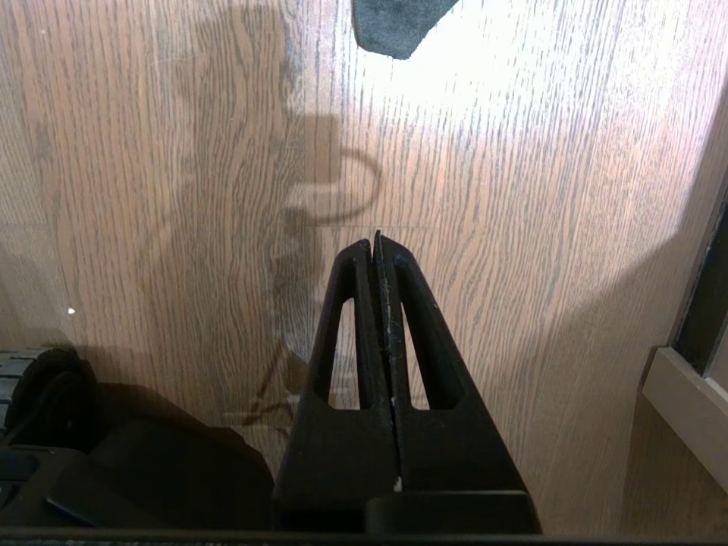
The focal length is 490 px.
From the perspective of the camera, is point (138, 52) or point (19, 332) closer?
point (138, 52)

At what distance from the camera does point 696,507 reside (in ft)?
1.94

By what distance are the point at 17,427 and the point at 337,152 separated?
0.37 m

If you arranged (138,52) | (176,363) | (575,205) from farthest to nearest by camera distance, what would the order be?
(176,363), (575,205), (138,52)

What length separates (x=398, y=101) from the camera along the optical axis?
1.376ft

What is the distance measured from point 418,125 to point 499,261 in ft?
0.50

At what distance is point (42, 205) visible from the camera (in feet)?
1.47

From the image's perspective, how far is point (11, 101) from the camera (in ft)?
1.34

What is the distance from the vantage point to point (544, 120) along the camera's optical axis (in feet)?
1.40

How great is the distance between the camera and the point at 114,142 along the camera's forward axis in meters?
0.43

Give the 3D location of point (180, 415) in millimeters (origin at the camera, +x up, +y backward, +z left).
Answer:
(-163, -549, 211)

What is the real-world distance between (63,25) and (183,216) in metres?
0.18

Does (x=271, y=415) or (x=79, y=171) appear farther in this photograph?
(x=271, y=415)

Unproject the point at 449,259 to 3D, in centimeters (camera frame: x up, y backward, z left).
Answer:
(1.4, -47.9, -8.1)

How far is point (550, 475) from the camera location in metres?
0.58

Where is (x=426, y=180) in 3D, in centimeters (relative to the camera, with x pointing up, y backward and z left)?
(8.5, -44.8, -5.5)

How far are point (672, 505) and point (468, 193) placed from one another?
458 mm

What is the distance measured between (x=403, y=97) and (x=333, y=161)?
0.266 ft

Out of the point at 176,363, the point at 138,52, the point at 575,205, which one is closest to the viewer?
the point at 138,52

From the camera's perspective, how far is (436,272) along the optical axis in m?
0.48

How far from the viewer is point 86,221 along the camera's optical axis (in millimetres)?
454

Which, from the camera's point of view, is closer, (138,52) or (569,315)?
(138,52)

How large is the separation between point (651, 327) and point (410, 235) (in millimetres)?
259
